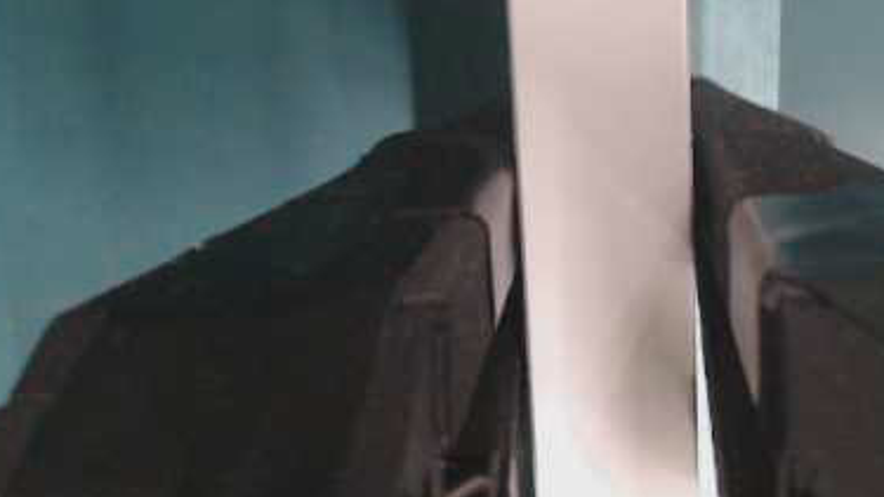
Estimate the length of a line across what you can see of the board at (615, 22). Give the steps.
Physical span ≈ 1.5 cm
Edge pixels: (508, 27), (687, 19)
Span in pixels = √((687 − 508)² + (27 − 19)²) = 179 px
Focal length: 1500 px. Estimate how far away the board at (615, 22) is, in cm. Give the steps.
Depth = focal length × physical span / span in pixels = 1500 × 1.5 / 179 = 12.6 cm
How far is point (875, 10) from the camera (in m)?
0.154
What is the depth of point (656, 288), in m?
0.128
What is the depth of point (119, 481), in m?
0.065
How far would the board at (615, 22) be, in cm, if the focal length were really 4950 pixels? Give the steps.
Depth = focal length × physical span / span in pixels = 4950 × 1.5 / 179 = 41.5 cm
